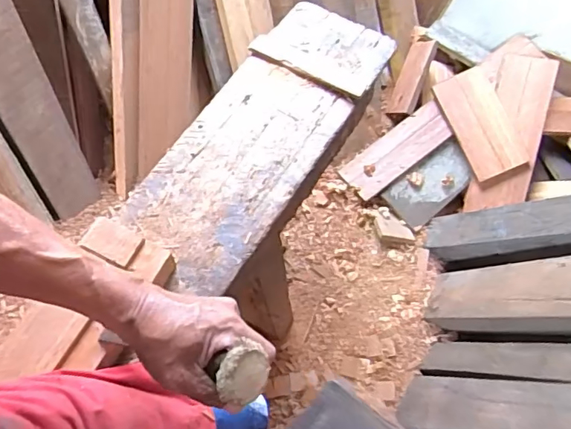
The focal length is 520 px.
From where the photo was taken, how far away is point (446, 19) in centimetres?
143.2

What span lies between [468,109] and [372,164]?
271 mm

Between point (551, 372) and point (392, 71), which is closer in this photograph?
point (551, 372)

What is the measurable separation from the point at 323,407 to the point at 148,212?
41.7 centimetres

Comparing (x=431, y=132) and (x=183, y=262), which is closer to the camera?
(x=183, y=262)

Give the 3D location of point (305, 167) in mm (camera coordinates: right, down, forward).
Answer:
(27, -66, 729)

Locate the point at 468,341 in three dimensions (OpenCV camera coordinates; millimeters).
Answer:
(388, 268, 1105)

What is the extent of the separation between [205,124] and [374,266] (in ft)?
2.093

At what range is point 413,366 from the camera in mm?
1171

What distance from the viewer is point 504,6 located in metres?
1.358

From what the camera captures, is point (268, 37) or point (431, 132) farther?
point (431, 132)

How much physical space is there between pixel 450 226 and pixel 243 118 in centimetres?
65.0

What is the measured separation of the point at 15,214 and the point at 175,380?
0.582 feet

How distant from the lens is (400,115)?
1386mm

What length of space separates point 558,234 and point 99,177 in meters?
0.962

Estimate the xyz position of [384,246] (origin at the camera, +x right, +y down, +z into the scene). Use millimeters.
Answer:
(238, 78, 1254)

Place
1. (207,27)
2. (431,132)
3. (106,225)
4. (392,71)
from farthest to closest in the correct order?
(392,71)
(431,132)
(207,27)
(106,225)

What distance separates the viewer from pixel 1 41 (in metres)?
0.831

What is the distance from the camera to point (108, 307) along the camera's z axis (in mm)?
413

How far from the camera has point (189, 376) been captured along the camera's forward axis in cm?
42.4

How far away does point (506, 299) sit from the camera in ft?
3.248

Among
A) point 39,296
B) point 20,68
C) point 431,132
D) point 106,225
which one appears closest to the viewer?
point 39,296

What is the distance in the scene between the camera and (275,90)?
2.603 ft
